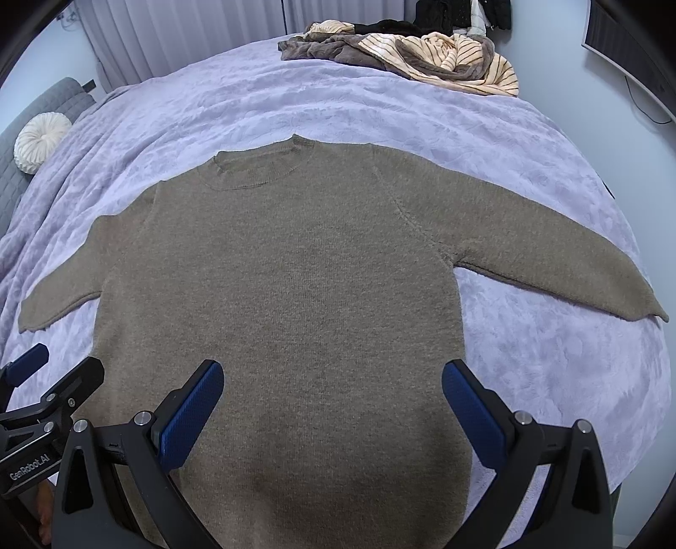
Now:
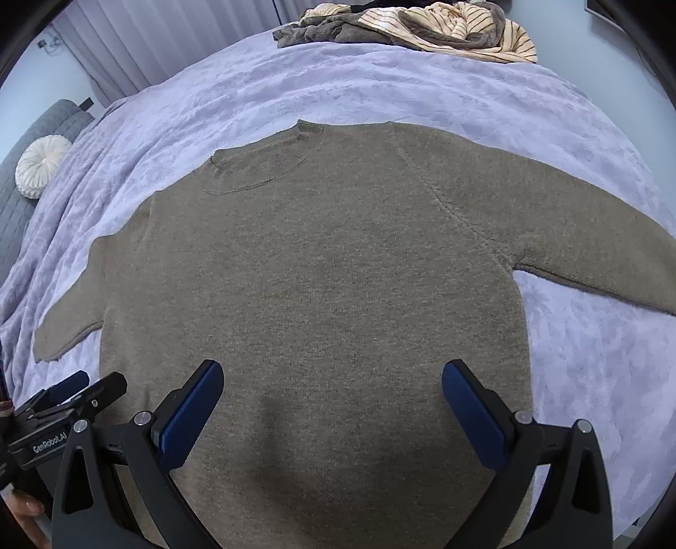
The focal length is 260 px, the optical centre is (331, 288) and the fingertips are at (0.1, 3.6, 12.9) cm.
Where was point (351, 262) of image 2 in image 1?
[325, 252]
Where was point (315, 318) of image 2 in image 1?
[295, 291]
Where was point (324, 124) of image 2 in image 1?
[315, 140]
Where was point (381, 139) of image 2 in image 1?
[360, 158]
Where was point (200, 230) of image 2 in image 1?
[202, 218]
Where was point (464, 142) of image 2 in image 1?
[429, 165]
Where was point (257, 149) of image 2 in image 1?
[255, 155]
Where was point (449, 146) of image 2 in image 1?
[416, 168]
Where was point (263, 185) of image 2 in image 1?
[259, 186]
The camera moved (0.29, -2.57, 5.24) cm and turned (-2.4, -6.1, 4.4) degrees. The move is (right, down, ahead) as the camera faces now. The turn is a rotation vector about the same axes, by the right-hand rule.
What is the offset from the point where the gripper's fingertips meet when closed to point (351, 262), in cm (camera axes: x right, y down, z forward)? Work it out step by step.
Same point in image 1: (325, 252)
Lens distortion: small
Corrected for the turn = (325, 252) rotated by (2.4, 6.1, -4.4) degrees = (350, 240)
Parallax in y = 240 - 262 = -22 px
Pixels from centre = 240 - 288 = -48 px
Depth = (focal length · move down - pixels from centre · move ahead) / parallax = (260 · (-2.57) - (-48) · 5.24) / (-22) = (-668.2 - (-251.52)) / (-22) = -416.68 / (-22) = 18.9 cm
Right of the camera = (x - centre x) · depth / focal length = (351 - 331) · 18.9 / 260 = 1.5 cm
Down from the camera = (y - centre y) · depth / focal length = (262 - 288) · 18.9 / 260 = -1.9 cm
From the fingertips = (right, down, depth) - fingertips = (1.5, -1.9, 18.9) - (0.1, 3.6, 12.9) = (1.4, -5.5, 6.0) cm
Between the fingers? no
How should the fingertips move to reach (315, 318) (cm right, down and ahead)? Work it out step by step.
Same point in image 1: (295, 291)
Lens distortion: small
Corrected for the turn = (295, 291) rotated by (2.4, 6.1, -4.4) degrees = (323, 282)
Parallax in y = 282 - 318 = -36 px
Pixels from centre = 282 - 288 = -6 px
Depth = (focal length · move down - pixels from centre · move ahead) / parallax = (260 · (-2.57) - (-6) · 5.24) / (-36) = (-668.2 - (-31.44)) / (-36) = -636.76 / (-36) = 17.7 cm
Right of the camera = (x - centre x) · depth / focal length = (315 - 331) · 17.7 / 260 = -1.1 cm
Down from the camera = (y - centre y) · depth / focal length = (318 - 288) · 17.7 / 260 = 2.0 cm
From the fingertips = (right, down, depth) - fingertips = (-1.1, 2.0, 17.7) - (0.1, 3.6, 12.9) = (-1.2, -1.6, 4.8) cm
Between the fingers? no
